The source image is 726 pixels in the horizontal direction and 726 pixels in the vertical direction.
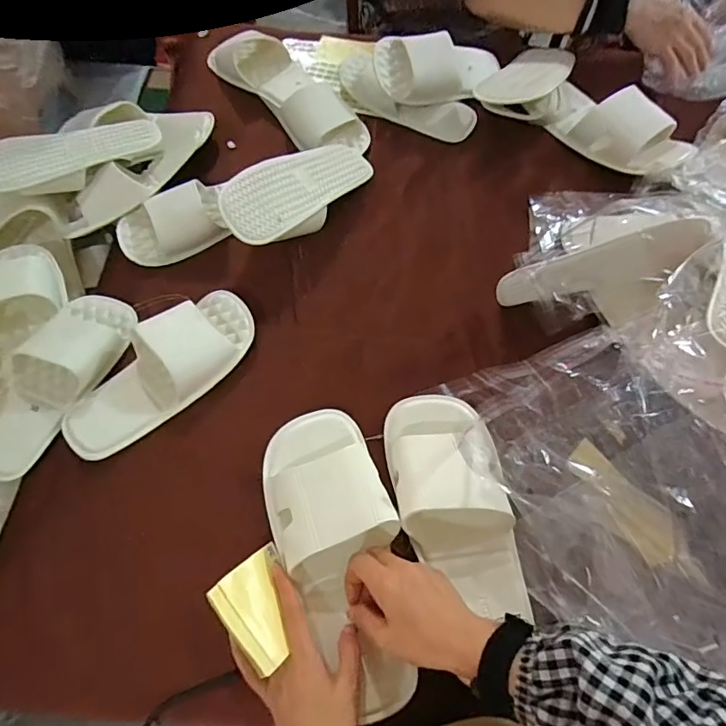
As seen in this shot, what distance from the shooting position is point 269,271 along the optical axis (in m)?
0.636

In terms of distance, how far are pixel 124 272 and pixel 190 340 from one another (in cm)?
15.9

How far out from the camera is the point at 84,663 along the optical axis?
1.534 feet

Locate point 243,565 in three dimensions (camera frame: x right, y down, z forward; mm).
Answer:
(-111, 188, 455)

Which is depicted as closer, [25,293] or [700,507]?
[700,507]

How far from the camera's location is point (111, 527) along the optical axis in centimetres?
50.7

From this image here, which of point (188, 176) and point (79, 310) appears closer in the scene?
point (79, 310)

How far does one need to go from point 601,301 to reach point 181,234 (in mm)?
530

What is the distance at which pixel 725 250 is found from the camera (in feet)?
1.673

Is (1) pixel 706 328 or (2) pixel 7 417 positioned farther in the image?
(2) pixel 7 417

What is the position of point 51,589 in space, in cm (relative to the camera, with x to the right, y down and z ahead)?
(-30.6, 22.3, 48.1)

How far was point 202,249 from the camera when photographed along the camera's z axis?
2.084ft

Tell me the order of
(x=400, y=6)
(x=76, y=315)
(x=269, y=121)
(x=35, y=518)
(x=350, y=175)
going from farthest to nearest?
(x=400, y=6) > (x=269, y=121) > (x=350, y=175) > (x=76, y=315) > (x=35, y=518)

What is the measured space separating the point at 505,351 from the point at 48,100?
85.3cm

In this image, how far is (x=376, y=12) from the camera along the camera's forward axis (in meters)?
1.003

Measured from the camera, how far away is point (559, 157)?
0.711 metres

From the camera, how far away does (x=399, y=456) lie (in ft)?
1.619

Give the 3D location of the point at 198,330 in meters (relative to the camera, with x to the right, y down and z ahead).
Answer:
(-0.185, -0.036, 0.553)

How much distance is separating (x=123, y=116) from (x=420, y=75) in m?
0.433

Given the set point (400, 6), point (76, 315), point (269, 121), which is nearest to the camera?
point (76, 315)

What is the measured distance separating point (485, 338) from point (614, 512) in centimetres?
23.6

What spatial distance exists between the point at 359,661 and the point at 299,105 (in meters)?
0.691

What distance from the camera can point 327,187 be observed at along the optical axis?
639 millimetres
